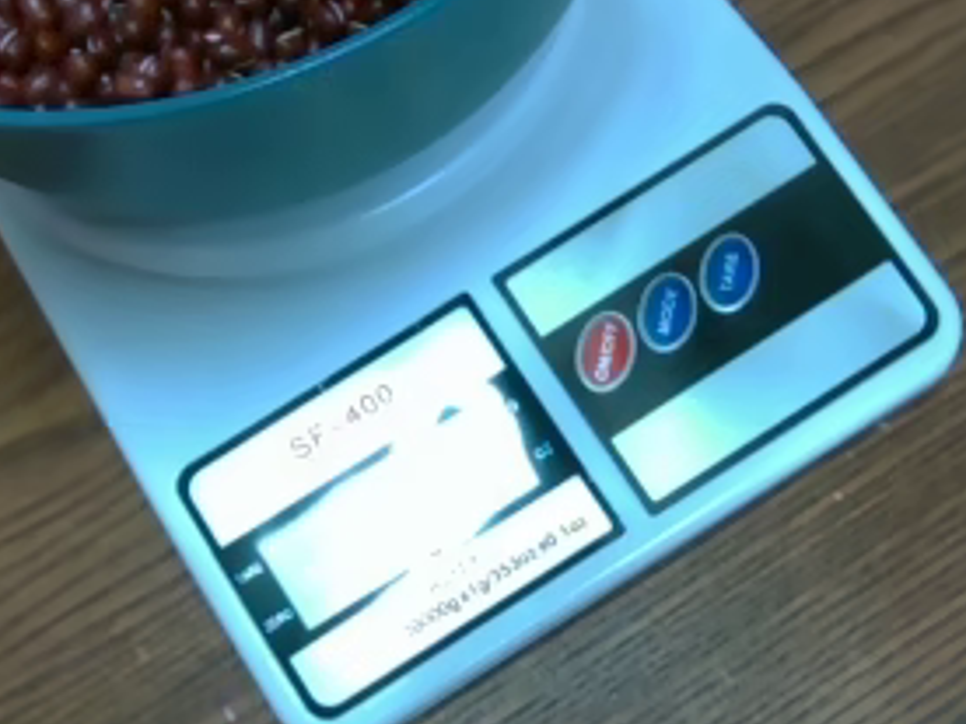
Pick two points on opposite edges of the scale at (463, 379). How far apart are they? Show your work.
Real size ≈ 15.1 cm
Opposite edges: (138, 479), (796, 80)
Size in the image = √((796 − 138)² + (479 − 80)²) = 770 px
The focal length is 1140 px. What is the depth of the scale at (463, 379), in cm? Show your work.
Depth = focal length × real size / size in the image = 1140 × 15.1 / 770 = 22.4 cm
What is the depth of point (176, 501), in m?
0.22
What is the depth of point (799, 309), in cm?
21.8
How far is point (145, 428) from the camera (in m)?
0.22
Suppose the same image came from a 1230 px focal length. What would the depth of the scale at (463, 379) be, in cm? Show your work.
Depth = focal length × real size / size in the image = 1230 × 15.1 / 770 = 24.1 cm
